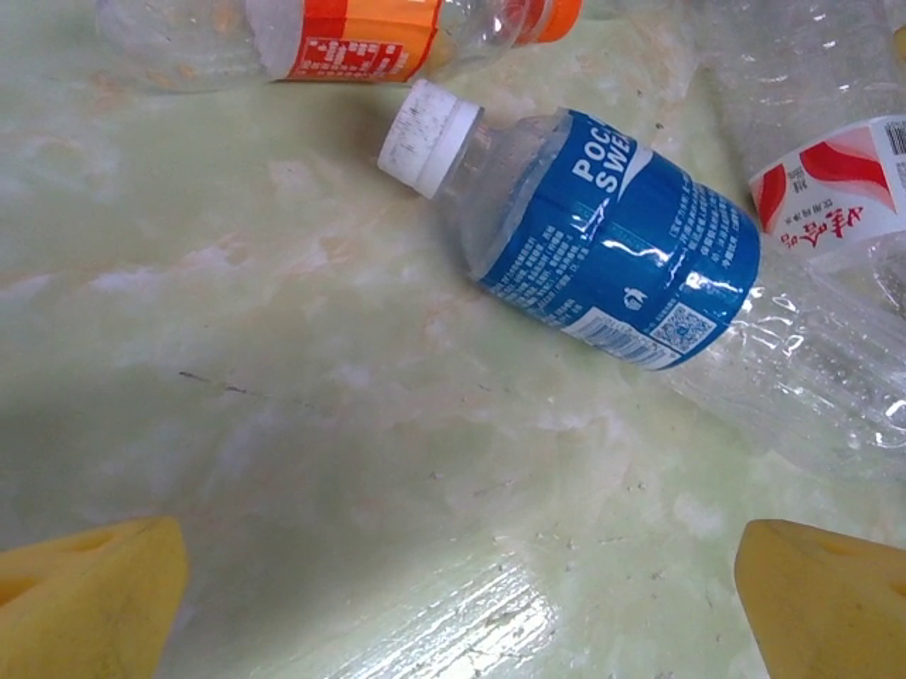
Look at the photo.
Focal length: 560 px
Is it false or true that the blue-labelled bottle near (609, 234) lies on the side of the orange-labelled bottle near (354, 31) opposite the right? Answer: false
Which side edge of the image, right or left, would the blue-labelled bottle near (609, 234) reach first if pushed sideways along the shortest route out? Answer: right
